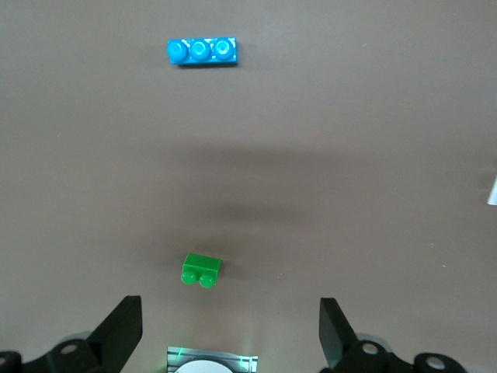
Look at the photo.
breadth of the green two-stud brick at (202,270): 64 millimetres
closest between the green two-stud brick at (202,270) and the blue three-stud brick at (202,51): the blue three-stud brick
